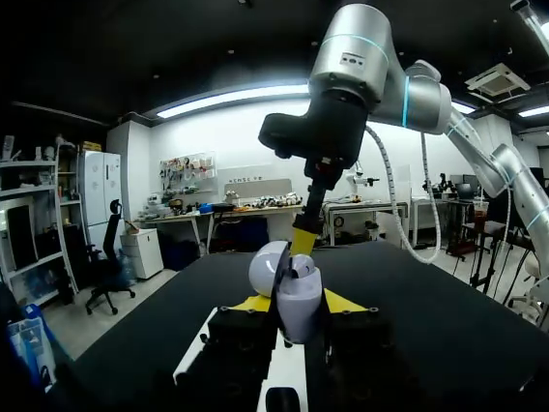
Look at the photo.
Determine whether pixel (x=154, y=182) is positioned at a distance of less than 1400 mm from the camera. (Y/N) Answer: N
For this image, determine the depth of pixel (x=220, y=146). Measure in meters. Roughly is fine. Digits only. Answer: 3.19
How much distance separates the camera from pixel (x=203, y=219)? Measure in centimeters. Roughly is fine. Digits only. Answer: 298
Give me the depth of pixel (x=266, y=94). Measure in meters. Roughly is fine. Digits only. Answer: 2.68
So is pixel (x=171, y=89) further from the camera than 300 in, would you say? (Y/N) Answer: N
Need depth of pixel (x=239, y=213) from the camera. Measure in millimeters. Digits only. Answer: 2637
